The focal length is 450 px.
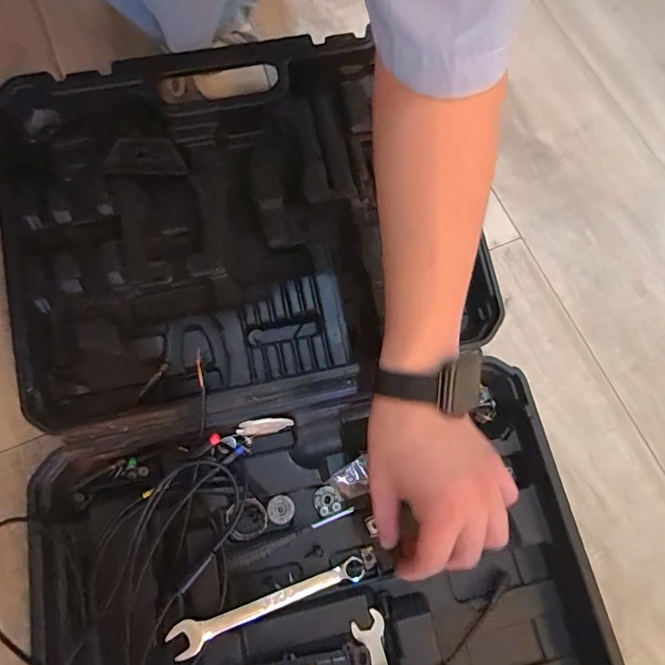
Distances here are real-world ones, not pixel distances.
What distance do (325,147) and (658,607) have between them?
509 millimetres

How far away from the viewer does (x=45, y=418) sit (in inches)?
14.80

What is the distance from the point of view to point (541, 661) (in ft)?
1.18

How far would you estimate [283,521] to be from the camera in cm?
38.4

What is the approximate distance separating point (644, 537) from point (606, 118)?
0.46 m

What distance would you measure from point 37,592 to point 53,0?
664 mm

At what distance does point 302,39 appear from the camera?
43.3cm

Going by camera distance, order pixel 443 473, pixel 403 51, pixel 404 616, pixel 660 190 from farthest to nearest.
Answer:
pixel 660 190 > pixel 404 616 > pixel 443 473 > pixel 403 51

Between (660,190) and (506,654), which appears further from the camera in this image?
(660,190)

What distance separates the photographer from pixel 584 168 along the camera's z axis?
1.694 feet

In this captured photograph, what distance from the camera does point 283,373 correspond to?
15.99 inches

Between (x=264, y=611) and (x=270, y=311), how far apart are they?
0.25 metres

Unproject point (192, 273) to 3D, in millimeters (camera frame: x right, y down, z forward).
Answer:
(-129, -54, 412)

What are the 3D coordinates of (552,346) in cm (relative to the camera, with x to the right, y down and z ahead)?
(22.1, 1.4, 45.2)

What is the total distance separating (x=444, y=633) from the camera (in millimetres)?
360

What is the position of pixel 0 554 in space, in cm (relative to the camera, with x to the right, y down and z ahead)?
(-28.3, 18.9, 38.3)

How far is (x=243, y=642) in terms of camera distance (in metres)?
0.34

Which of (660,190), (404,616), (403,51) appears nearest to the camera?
(403,51)

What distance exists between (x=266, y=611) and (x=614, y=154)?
0.59 metres

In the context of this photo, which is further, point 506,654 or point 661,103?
point 661,103

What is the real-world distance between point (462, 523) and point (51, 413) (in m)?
0.34

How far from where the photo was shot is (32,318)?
394 mm

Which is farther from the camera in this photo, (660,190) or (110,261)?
(660,190)
